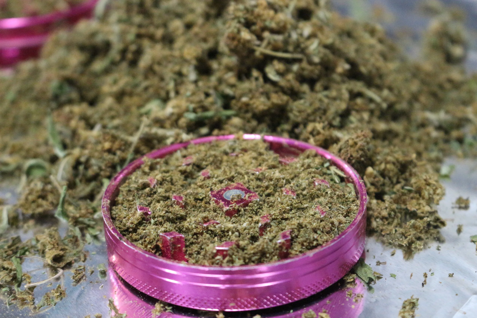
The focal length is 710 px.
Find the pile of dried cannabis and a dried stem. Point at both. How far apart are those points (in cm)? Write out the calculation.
Pile of dried cannabis: pixel (237, 223), depth ≈ 15.0 cm
Dried stem: pixel (278, 53), depth ≈ 18.5 cm
Offset across the image ≈ 4.2 cm
Depth offset = 18.5 - 15.0 = 3.5 cm
Total distance = sqrt(offset across the image^2 + depth offset^2) = sqrt(4.2^2 + 3.5^2) = 5.5 cm
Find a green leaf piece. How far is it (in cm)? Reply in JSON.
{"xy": [55, 138], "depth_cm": 19.8}
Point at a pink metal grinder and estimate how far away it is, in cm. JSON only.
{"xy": [239, 277], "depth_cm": 13.6}
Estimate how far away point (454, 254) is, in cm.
16.1
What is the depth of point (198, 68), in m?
0.20
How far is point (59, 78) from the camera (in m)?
0.22
